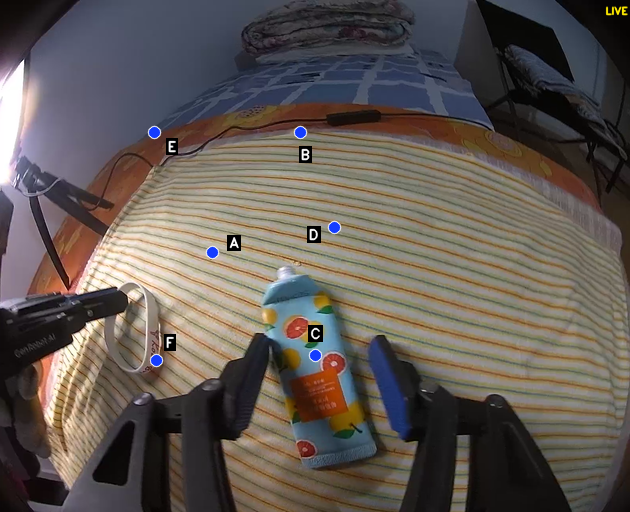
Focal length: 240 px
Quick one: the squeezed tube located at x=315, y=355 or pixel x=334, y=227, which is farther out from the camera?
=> pixel x=334, y=227
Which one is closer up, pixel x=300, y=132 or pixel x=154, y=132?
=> pixel x=300, y=132
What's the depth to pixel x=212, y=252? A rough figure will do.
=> 170 mm
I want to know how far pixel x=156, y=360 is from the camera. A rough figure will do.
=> 129 mm
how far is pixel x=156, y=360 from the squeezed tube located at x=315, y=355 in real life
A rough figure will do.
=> 111 mm
